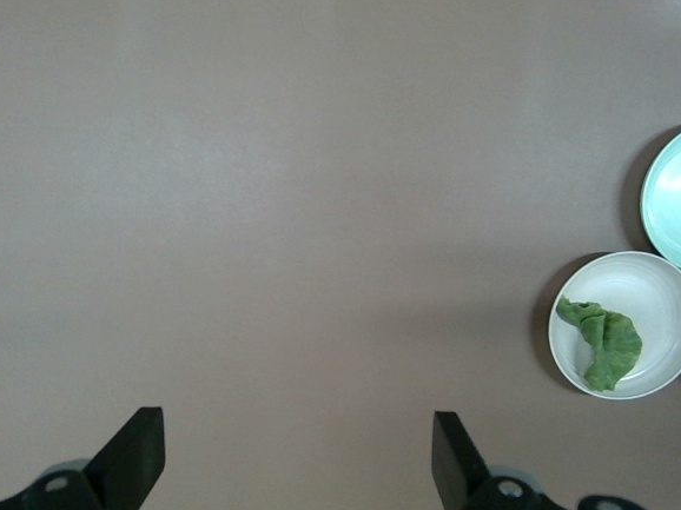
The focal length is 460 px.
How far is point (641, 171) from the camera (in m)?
0.589
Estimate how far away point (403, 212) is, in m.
0.600
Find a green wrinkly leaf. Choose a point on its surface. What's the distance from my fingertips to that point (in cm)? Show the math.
Where the fingertips would meet: at (299, 434), depth ≈ 16.4 cm
Green wrinkly leaf: at (610, 333), depth ≈ 58.3 cm
Forward = object depth - fingertip depth = 58.3 - 16.4 = 41.9 cm
Right of the fingertips ≈ 37.5 cm
Down from the fingertips ≈ 3.1 cm
Total distance = √(forward² + right² + down²) = √(41.9² + 37.5² + 3.1²) = 56.3 cm
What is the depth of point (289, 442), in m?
0.639
